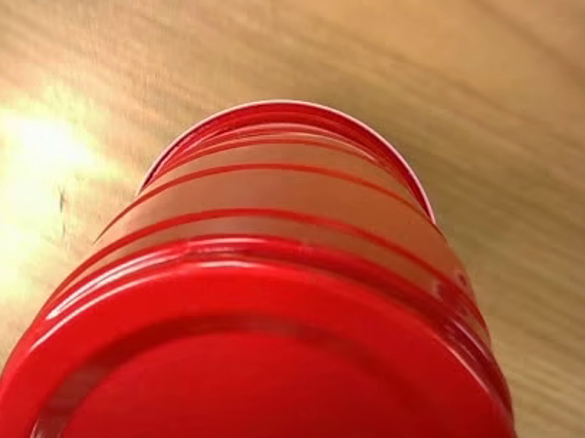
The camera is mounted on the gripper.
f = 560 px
Work out how far the spot at pixel x=171, y=69 is from the camera's viewpoint. [inches] 7.9 inches.
What's the depth to the spot at pixel x=276, y=78? [inches] 7.9 inches.
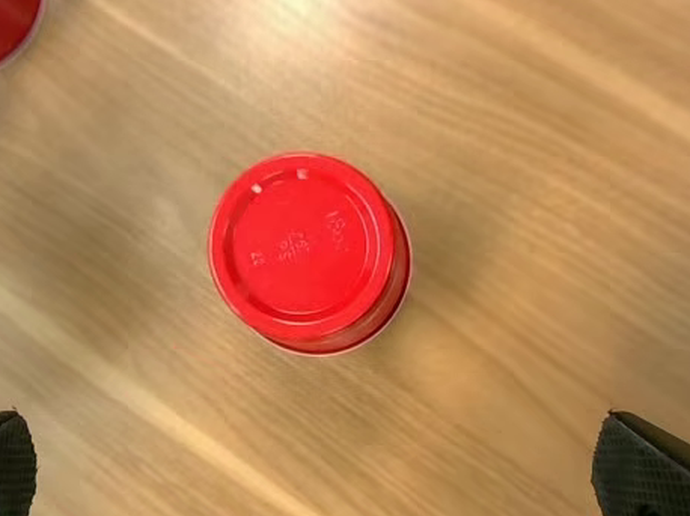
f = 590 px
Work out how far the spot at pixel x=630, y=447 is from the camera's viewpoint. [inches] 3.4 inches.
What's the depth to the spot at pixel x=398, y=3? [inches] 12.2 inches.
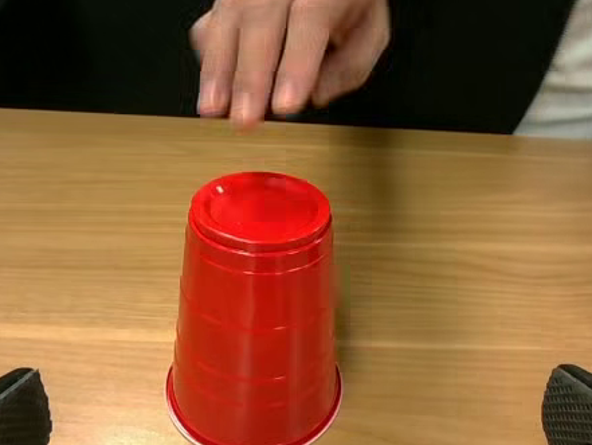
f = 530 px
Work out how far the spot at pixel x=591, y=147 is from the camera's viewpoint. [inches] 24.2 inches.
What's the depth to the spot at pixel x=300, y=394? [inches] 9.0 inches.
